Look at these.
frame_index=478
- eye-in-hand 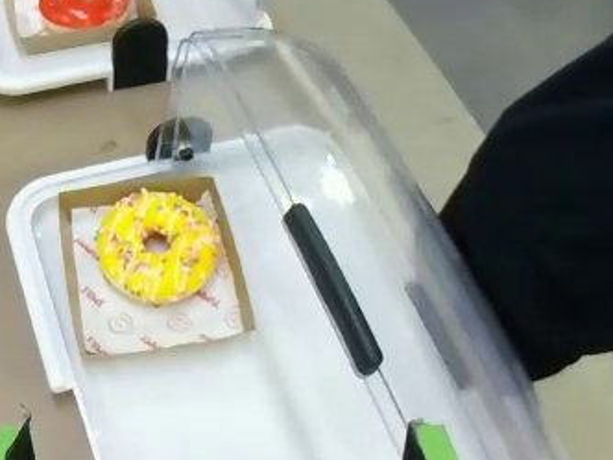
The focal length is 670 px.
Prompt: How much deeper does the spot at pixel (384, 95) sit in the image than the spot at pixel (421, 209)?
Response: 63.2 inches

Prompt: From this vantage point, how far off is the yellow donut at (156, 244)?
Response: 20.1 inches

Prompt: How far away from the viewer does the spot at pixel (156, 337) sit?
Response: 18.9 inches

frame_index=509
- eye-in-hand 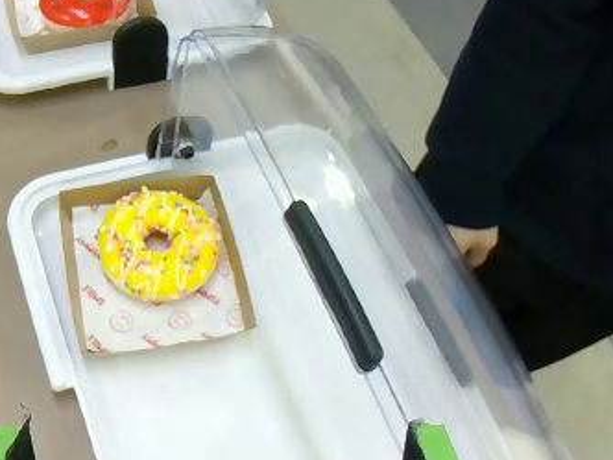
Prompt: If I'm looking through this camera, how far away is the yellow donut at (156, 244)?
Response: 19.7 inches

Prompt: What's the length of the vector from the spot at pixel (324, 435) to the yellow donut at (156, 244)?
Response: 7.5 inches

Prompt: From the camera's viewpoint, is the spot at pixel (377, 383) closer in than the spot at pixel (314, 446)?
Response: Yep

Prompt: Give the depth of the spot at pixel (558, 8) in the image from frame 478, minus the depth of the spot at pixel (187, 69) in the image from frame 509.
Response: 87.1 inches

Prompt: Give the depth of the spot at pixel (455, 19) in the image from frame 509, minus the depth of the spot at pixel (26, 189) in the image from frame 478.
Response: 73.7 inches

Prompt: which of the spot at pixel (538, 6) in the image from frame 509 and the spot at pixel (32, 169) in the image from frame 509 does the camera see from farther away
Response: The spot at pixel (32, 169) in the image from frame 509

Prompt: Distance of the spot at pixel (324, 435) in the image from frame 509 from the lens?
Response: 18.8 inches

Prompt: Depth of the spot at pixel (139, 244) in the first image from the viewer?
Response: 19.2 inches

